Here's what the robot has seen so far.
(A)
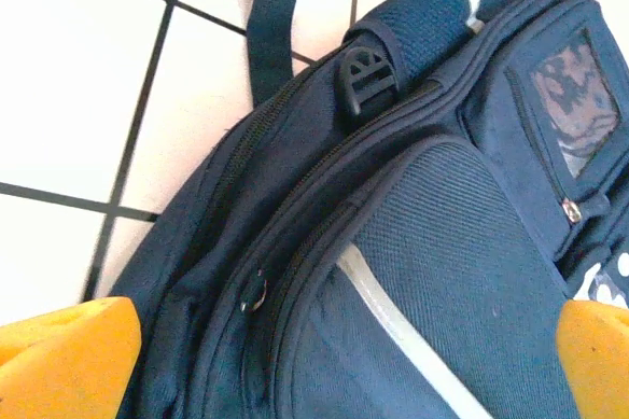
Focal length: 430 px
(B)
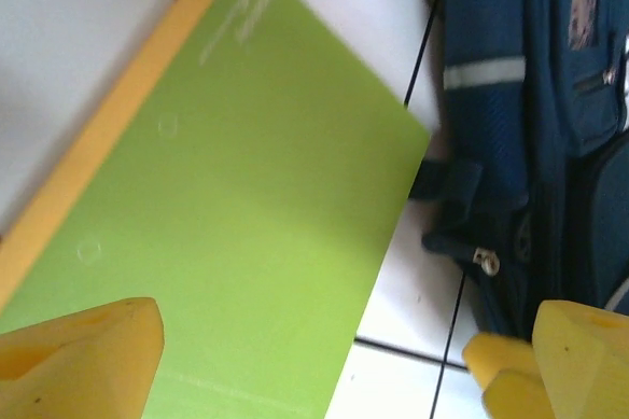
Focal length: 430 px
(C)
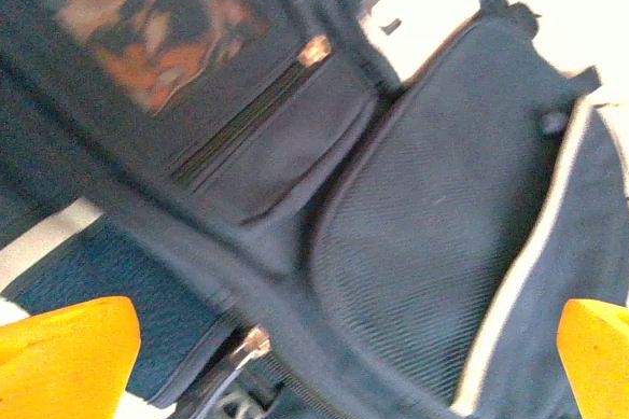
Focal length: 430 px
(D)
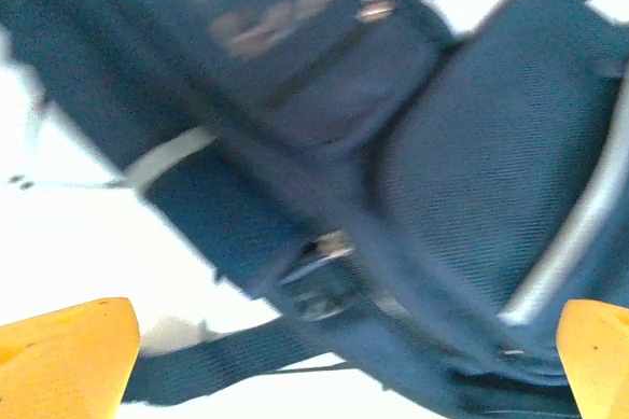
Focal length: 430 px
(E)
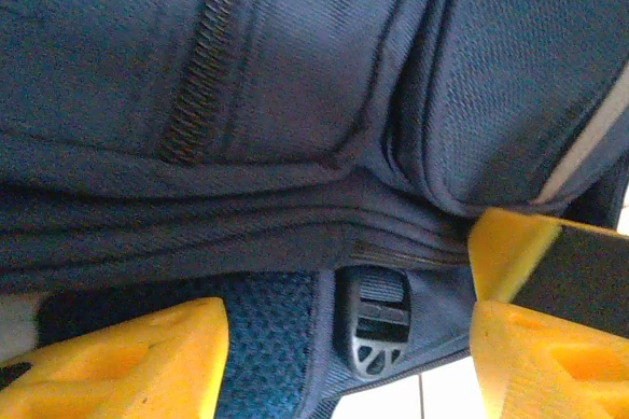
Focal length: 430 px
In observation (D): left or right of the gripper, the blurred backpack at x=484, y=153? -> right
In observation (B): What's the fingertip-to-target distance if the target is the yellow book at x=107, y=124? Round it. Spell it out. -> ten centimetres
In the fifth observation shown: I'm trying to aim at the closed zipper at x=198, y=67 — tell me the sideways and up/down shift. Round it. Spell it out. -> left two centimetres, up six centimetres
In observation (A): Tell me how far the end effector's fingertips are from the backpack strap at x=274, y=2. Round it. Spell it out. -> eighteen centimetres
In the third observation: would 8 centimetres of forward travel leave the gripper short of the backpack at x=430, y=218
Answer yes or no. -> yes
